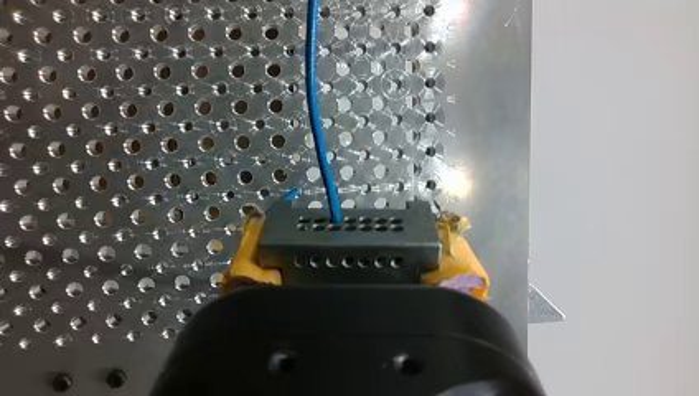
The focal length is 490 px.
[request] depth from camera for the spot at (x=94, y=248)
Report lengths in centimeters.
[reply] 28
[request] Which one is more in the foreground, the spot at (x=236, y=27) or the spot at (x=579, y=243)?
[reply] spot at (x=236, y=27)
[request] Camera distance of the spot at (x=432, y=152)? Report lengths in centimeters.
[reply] 30
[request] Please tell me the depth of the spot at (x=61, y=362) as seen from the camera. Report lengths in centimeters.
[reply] 29
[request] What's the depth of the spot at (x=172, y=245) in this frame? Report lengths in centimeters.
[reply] 29
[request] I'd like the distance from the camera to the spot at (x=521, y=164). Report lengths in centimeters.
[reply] 30
